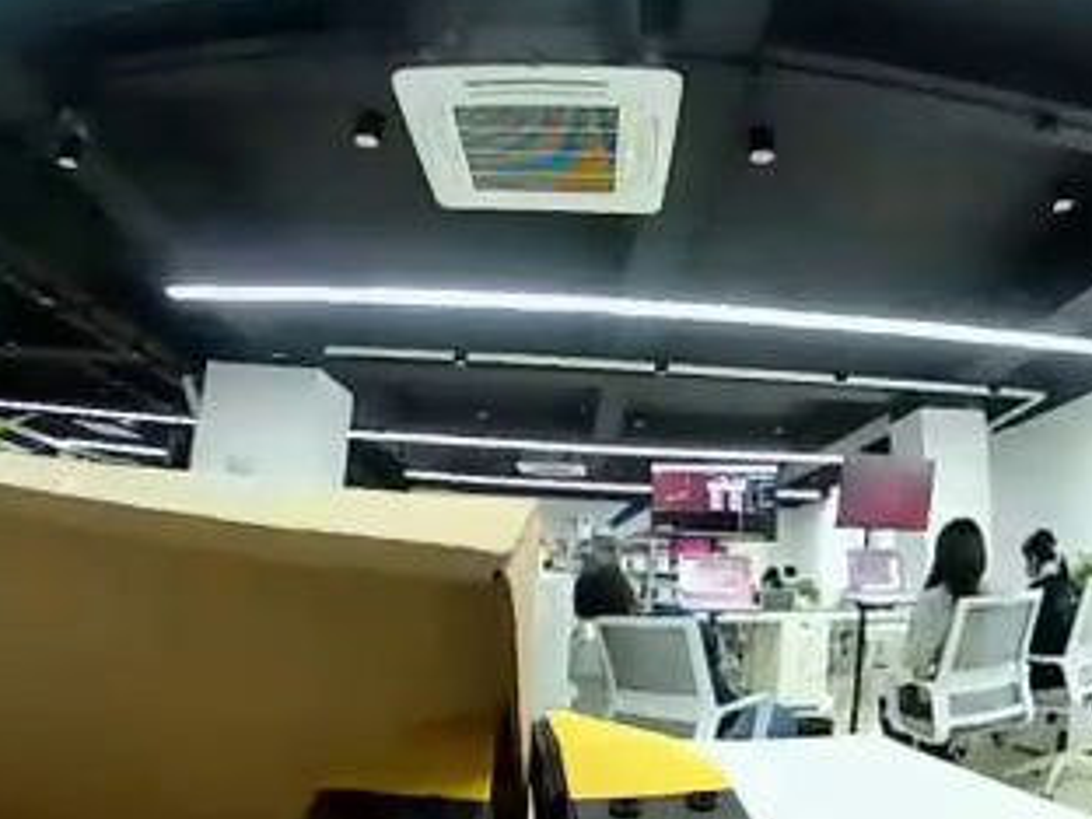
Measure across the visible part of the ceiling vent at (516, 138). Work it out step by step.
True span ≈ 95.7 cm
Edge pixels: (411, 138), (673, 138)
Apparent span = 673 - 411 = 262 px
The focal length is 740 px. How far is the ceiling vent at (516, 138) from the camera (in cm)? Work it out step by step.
Distance = focal length * true span / apparent span = 740 * 95.7 / 262 = 270.3 cm
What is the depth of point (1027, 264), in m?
3.26
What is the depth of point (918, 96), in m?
2.30
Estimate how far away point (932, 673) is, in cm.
228.1
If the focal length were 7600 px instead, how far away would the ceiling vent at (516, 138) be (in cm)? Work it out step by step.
Distance = focal length * true span / apparent span = 7600 * 95.7 / 262 = 2776.0 cm
